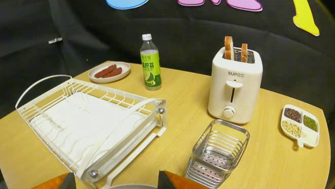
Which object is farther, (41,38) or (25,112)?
(41,38)

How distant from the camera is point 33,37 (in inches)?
28.40

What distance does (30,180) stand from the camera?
213 mm

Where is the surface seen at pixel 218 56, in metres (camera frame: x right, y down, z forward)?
(0.136, -0.111, 0.403)

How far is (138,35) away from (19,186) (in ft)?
2.680

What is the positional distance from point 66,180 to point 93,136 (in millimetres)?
271

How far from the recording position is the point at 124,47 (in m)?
0.830

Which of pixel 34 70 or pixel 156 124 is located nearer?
pixel 156 124

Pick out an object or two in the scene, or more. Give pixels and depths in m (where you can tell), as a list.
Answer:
- white toaster (235, 85): 0.342 m
- wooden table (270, 169)
- green bottle (150, 63): 0.511 m
- white dish rack (93, 123): 0.398 m
- small wire basket (217, 153)

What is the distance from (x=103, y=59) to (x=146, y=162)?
82.2 cm

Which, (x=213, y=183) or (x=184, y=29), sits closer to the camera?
(x=213, y=183)

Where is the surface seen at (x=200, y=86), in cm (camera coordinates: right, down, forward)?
(12.0, -3.3, 58.5)

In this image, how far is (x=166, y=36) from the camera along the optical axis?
715 millimetres

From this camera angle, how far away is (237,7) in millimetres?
525

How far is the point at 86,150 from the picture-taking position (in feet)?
0.993

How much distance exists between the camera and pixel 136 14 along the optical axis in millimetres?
698

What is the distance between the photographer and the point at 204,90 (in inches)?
22.01

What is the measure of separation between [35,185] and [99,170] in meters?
0.158
